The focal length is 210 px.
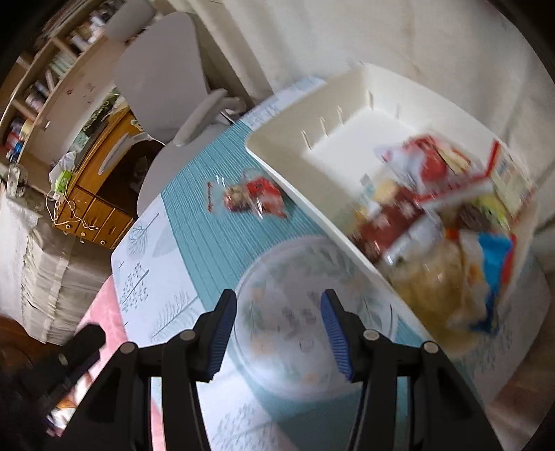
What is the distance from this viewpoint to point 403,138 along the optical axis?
257 millimetres

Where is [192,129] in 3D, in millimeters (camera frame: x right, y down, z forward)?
(-193, -246, 402)

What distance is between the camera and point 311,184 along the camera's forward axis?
28.1 cm

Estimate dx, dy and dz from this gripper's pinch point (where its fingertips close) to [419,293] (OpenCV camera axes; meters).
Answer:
(0.109, 0.006, 0.006)

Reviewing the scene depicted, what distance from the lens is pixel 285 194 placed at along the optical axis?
0.955 ft

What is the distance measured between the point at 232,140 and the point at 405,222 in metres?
0.339

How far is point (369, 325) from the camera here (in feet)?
0.676

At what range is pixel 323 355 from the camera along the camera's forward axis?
21.2 cm

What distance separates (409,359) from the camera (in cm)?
6.3

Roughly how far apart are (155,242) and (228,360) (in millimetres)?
257

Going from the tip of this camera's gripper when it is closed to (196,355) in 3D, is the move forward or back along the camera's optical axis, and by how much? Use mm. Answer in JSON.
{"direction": "back", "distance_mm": 63}

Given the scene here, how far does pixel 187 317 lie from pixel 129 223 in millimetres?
1184

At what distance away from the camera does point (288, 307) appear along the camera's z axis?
243mm

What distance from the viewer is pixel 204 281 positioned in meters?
0.294

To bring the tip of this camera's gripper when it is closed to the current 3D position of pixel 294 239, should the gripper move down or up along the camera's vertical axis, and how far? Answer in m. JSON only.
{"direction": "up", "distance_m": 0.036}

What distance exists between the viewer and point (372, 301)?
214 mm

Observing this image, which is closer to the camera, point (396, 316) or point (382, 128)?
point (396, 316)

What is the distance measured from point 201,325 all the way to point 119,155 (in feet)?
3.130

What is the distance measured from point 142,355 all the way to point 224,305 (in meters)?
0.048

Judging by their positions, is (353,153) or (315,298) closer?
(315,298)

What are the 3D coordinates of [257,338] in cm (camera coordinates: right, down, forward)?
(-2.7, 12.3, 24.3)

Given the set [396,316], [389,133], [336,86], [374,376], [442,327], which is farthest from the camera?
[389,133]

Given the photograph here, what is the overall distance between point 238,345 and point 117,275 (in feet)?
1.156

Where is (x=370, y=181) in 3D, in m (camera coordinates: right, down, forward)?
(0.107, -0.066, 0.222)

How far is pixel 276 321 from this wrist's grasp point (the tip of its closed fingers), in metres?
0.129

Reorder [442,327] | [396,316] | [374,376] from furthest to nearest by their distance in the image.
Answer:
[396,316] > [442,327] > [374,376]

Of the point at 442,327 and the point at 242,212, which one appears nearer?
the point at 442,327
